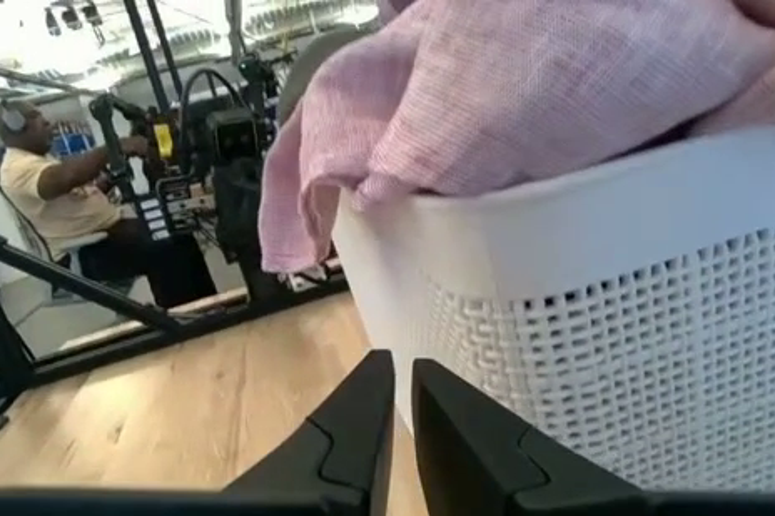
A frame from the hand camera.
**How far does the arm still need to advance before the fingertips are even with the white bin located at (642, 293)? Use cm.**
about 2.2 cm

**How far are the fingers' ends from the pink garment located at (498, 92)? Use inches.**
about 2.4 in

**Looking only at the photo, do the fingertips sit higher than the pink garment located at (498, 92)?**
no

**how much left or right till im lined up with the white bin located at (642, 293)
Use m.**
right by 0.058 m

